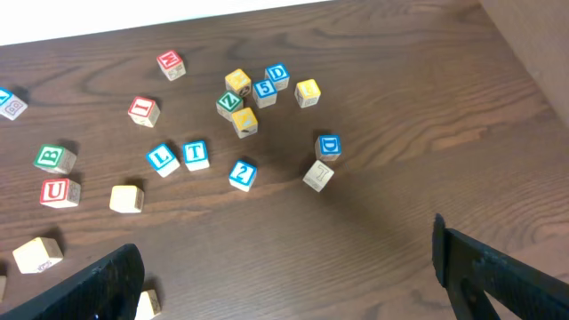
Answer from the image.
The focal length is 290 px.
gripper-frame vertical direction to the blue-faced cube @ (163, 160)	down
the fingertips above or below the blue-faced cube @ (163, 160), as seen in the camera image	below
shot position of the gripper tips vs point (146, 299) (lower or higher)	higher
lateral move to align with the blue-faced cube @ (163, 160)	16.3cm to the left
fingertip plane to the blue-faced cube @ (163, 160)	28.1cm
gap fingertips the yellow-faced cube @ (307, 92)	38.7cm
